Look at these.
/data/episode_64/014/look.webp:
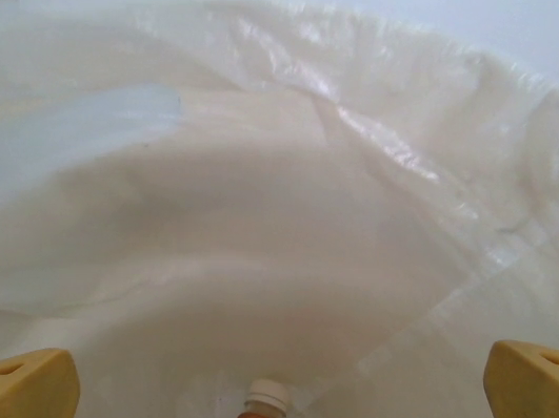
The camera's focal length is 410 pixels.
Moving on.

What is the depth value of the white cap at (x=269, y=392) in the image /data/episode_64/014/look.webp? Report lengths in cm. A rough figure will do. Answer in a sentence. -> The camera is 31 centimeters from the white cap at (x=269, y=392) in the image /data/episode_64/014/look.webp.
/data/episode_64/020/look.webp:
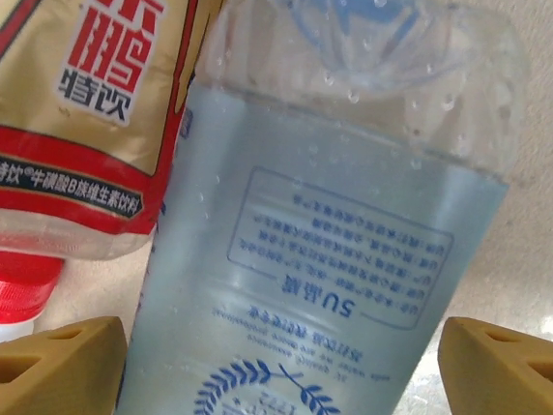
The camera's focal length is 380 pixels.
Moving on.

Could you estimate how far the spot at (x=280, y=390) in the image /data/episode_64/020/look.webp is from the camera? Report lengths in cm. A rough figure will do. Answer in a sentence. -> I'd estimate 7 centimeters.
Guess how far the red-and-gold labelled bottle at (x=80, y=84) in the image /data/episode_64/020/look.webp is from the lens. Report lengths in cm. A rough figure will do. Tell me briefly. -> Roughly 6 centimeters from the viewpoint.
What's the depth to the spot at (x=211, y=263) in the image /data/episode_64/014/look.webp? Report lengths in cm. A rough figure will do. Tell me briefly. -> Roughly 24 centimeters from the viewpoint.
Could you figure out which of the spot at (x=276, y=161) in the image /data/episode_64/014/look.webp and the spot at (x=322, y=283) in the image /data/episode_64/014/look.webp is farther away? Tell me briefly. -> Probably the spot at (x=322, y=283) in the image /data/episode_64/014/look.webp.
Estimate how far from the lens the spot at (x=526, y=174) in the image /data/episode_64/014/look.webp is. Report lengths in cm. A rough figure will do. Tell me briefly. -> About 14 centimeters from the camera.
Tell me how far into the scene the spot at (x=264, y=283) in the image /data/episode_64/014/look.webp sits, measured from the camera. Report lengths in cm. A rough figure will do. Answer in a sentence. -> It's roughly 25 centimeters from the lens.
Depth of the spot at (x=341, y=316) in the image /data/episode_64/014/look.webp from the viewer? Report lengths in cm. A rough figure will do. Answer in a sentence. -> It's roughly 25 centimeters from the lens.
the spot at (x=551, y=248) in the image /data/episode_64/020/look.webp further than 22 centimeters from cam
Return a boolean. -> False
